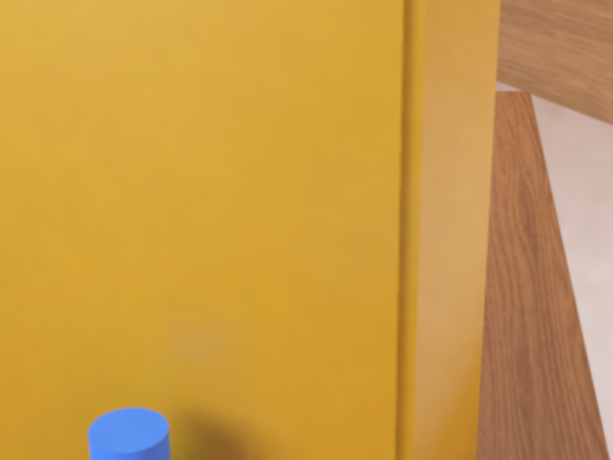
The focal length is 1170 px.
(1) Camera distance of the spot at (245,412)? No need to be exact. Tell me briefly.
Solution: I'd estimate 18 inches.
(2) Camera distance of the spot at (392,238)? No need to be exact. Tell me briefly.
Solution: Approximately 16 inches.
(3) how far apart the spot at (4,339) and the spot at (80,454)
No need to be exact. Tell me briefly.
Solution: Straight line: 2 inches.
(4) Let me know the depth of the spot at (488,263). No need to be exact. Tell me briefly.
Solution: 35 inches from the camera.
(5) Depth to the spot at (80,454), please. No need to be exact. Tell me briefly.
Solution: I'd say 20 inches.
